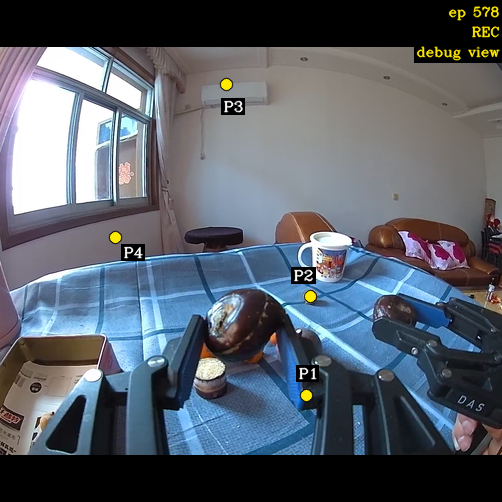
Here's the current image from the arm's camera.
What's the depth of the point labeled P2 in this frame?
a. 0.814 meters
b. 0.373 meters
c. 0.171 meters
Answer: b. 0.373 meters
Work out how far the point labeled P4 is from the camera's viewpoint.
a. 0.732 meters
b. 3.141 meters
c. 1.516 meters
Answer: c. 1.516 meters
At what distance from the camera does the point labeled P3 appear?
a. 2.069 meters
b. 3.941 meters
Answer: a. 2.069 meters
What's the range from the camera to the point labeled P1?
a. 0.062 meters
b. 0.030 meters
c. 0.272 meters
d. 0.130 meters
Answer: a. 0.062 meters
